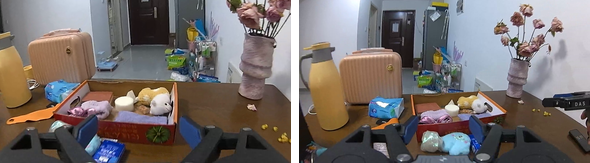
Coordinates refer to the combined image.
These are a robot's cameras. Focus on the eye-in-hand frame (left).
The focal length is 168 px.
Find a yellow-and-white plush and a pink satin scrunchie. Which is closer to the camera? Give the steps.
Yellow-and-white plush: at (145, 96), depth ≈ 52.6 cm
Pink satin scrunchie: at (77, 111), depth ≈ 45.2 cm
Depths: 45.2 < 52.6
Answer: pink satin scrunchie
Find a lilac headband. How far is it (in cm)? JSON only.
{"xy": [98, 106], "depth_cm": 48.3}
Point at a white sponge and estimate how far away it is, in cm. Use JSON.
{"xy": [124, 104], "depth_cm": 51.0}
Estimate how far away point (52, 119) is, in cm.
48.9
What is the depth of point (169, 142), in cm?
37.1
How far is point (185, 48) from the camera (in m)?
3.03
